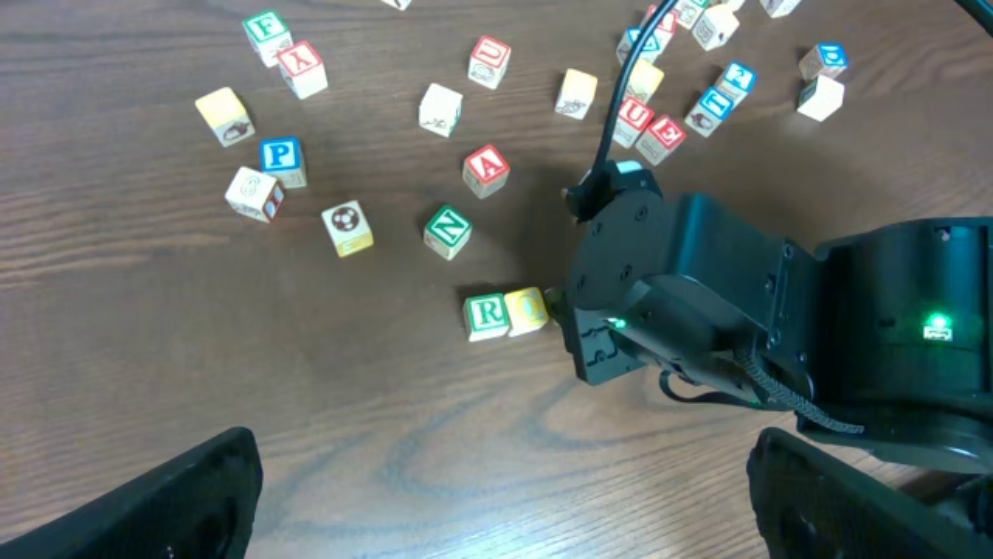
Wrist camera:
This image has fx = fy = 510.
1. If you rotated the image a half turn, which side of the blue-numbered wooden cube at pixel (281, 152) would the pale yellow-faced cube at pixel (577, 93) be on, right or left?
Left
2. If the pale yellow-faced cube at pixel (577, 93) were pushed farther away from the gripper in the camera view, which side of the gripper would it end up on, right or left?
Right
3. Viewing this photo on a small screen that starts at the top and scrolls down, which of the plain yellow-faced wooden cube at pixel (525, 303) or the pale yellow-faced cube at pixel (577, 93) comes into view first?
The pale yellow-faced cube
4. To line up the gripper with the blue-numbered wooden cube at pixel (281, 152), which way, left or right, should the blue-numbered wooden cube at pixel (281, 152) be moved in the camera's view?
Right
